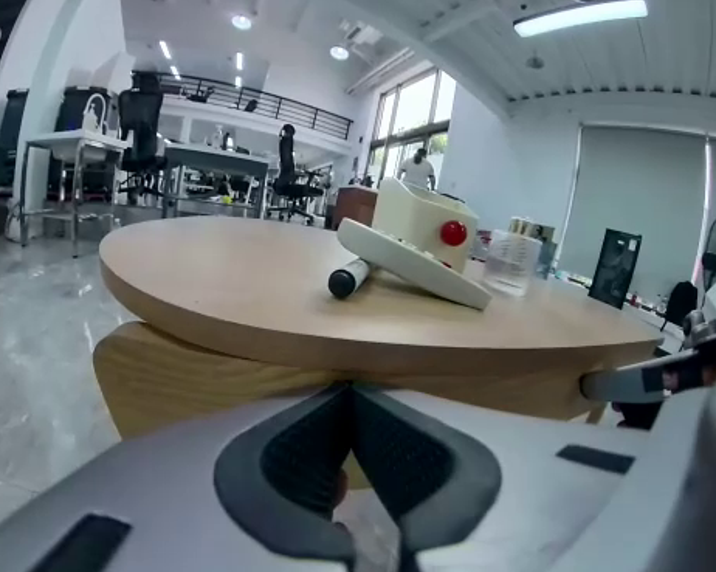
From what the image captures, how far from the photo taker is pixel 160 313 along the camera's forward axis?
0.080 meters

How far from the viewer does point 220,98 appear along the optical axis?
205.67 inches

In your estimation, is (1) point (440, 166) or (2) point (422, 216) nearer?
(2) point (422, 216)

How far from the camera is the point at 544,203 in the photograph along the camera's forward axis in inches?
103.00

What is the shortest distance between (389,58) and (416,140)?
2.688 m

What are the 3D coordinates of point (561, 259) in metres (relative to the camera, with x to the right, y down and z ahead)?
(2.724, -0.301, 2.561)

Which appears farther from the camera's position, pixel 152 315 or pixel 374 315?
pixel 374 315

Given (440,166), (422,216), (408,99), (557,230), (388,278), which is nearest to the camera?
(388,278)

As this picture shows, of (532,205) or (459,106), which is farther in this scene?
(459,106)

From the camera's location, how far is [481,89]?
7.791 feet

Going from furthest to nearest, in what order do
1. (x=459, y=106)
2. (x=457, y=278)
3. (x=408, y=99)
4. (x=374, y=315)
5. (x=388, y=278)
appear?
(x=408, y=99) → (x=459, y=106) → (x=388, y=278) → (x=457, y=278) → (x=374, y=315)

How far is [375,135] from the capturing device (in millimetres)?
6343

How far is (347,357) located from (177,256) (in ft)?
0.430

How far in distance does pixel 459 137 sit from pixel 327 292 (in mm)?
4883

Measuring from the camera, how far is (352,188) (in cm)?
192.1

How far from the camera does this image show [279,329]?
0.086 metres

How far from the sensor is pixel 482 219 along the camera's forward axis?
11.425 ft

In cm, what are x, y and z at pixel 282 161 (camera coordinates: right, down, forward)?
(-88.2, -145.6, 244.1)

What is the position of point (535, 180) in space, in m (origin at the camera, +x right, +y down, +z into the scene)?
(2.548, -1.449, 2.686)

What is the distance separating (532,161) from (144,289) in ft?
13.436

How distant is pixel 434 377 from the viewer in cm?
11.9

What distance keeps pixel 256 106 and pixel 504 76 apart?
22.743 ft

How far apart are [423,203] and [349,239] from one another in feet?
0.410
